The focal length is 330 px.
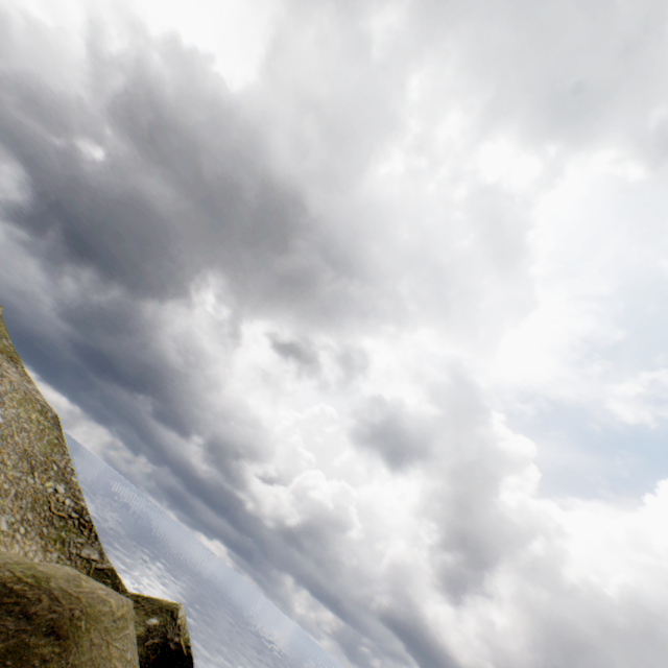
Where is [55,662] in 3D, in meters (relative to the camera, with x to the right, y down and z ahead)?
(-9.65, 11.39, 11.59)

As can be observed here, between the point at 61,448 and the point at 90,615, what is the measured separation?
3609 cm

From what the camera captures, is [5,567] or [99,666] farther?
[5,567]

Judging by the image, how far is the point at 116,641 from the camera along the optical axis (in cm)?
1423

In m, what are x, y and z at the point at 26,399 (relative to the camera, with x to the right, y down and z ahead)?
(-37.13, 7.88, 40.34)

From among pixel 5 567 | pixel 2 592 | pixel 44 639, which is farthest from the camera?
pixel 5 567

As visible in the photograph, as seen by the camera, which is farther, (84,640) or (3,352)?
(3,352)

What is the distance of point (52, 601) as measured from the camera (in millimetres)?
13227

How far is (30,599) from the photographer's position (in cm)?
1290

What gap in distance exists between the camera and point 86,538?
1366 inches

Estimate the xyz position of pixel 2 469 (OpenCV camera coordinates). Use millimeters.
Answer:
(-30153, 12299, 30391)

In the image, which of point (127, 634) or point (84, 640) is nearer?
point (84, 640)

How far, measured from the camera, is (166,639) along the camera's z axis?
28.9 meters

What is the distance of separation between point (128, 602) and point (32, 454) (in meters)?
29.2

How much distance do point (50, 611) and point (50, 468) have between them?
32447 millimetres

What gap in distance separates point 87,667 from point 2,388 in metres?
36.1

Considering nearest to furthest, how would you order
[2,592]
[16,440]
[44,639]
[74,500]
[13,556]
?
[44,639], [2,592], [13,556], [16,440], [74,500]

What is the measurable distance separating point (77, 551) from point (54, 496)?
6483mm

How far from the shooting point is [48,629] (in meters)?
12.2

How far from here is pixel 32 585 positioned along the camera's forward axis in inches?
537

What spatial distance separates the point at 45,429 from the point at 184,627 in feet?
92.8

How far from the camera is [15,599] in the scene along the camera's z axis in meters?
12.7

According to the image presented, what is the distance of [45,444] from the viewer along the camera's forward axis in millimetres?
39094
